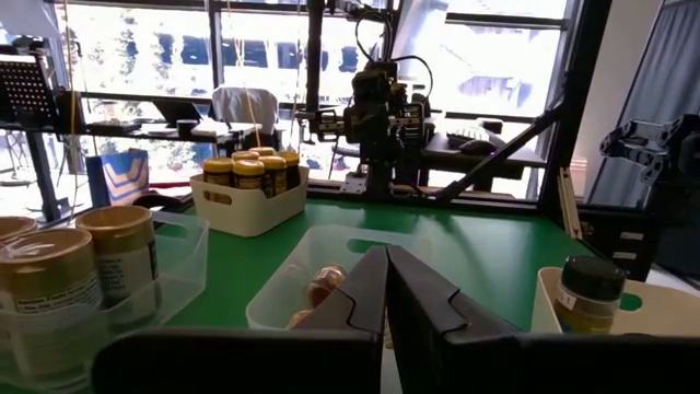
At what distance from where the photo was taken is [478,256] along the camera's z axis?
539 millimetres

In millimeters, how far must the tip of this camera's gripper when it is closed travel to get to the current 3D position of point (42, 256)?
268

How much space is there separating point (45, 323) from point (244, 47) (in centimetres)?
311.7

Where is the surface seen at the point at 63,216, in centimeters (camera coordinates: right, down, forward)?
(-225.5, 12.1, 273.2)

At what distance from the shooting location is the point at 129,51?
9.552ft

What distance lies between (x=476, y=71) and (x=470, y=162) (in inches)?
81.73

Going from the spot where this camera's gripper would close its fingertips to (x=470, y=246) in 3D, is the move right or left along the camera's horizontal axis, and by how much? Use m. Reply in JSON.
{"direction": "right", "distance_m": 0.181}

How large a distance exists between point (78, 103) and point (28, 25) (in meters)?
1.41

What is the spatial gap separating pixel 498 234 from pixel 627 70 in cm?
274.1

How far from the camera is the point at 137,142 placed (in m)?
3.23

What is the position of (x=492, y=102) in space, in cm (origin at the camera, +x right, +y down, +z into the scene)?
(115.0, -81.0, 290.7)

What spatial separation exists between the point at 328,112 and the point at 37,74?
7.118 feet

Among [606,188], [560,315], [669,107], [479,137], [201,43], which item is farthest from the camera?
[201,43]

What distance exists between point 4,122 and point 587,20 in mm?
2783

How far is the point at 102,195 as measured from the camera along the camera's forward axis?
2826 millimetres

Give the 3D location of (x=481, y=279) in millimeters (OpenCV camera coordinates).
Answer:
(172, 106, 474)

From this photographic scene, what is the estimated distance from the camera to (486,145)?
1.12m

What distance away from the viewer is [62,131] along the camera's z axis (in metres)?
2.03

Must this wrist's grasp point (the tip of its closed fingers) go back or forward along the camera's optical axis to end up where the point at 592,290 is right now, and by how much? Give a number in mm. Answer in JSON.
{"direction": "forward", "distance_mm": 166}

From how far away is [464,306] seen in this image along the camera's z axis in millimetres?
67

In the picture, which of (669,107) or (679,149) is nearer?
(679,149)

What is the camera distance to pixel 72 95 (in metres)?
1.99

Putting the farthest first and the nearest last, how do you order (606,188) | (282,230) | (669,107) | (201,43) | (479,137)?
1. (201,43)
2. (606,188)
3. (669,107)
4. (479,137)
5. (282,230)

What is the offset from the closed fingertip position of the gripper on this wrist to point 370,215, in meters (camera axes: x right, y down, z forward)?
(0.023, 0.009, 0.577)

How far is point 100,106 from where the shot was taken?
285.2 centimetres

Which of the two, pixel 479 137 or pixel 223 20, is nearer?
pixel 479 137

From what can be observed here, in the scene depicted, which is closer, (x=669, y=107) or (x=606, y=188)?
(x=669, y=107)
